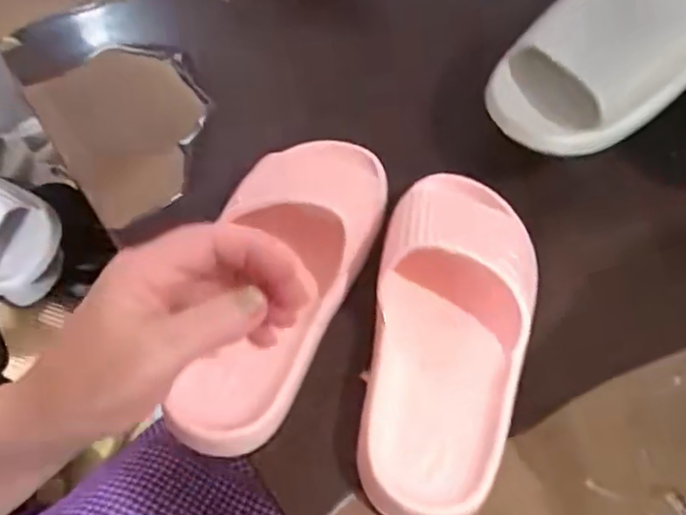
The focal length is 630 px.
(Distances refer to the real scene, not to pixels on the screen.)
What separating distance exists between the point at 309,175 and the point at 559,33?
0.699 ft

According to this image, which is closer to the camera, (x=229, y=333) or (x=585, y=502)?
(x=229, y=333)

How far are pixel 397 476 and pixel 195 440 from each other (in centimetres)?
11.0

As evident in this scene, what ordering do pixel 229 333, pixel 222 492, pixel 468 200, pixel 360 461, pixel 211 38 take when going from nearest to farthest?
pixel 229 333 < pixel 360 461 < pixel 468 200 < pixel 222 492 < pixel 211 38

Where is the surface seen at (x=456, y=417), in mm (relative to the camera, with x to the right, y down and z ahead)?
(65, 91, 358)

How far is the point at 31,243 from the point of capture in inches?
27.12

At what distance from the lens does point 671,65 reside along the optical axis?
427 mm

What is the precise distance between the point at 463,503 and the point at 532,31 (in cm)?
34.5

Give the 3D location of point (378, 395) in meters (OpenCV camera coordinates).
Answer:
(0.020, 0.080, 0.363)

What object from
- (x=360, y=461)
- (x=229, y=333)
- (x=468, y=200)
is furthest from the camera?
(x=468, y=200)

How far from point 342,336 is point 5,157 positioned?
98.7 cm

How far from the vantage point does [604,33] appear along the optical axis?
1.440ft

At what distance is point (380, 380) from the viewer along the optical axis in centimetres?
36.9

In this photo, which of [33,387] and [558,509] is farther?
[558,509]

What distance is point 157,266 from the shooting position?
0.923ft

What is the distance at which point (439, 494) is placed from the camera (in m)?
0.330

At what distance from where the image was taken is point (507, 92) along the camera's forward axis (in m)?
0.466

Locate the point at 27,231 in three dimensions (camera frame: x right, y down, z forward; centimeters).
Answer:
(-34.3, -2.8, 68.4)

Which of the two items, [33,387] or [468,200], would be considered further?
[468,200]

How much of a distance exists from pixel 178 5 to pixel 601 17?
0.419m

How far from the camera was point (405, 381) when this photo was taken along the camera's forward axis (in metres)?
0.368

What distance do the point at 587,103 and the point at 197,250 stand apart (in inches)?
11.75

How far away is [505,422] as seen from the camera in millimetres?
359
